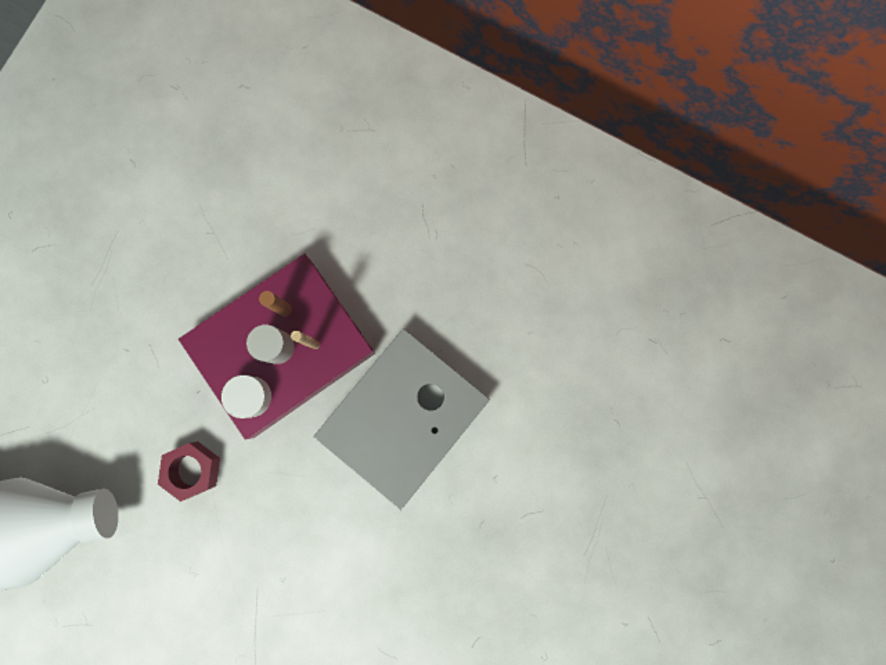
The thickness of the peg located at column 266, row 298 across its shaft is 0.9 centimeters.
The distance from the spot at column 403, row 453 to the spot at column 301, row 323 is 10.6 centimeters.
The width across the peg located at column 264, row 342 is 2.1 centimeters.
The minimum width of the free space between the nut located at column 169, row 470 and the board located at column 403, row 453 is 6.6 centimeters.
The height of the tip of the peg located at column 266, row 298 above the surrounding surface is 4.6 centimeters.
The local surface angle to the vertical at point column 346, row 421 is 90°.
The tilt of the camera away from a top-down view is 6°.
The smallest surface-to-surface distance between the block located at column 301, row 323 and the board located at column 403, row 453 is 0.5 centimeters.
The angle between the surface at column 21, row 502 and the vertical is 37°.
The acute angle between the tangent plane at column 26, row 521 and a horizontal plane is 34°.
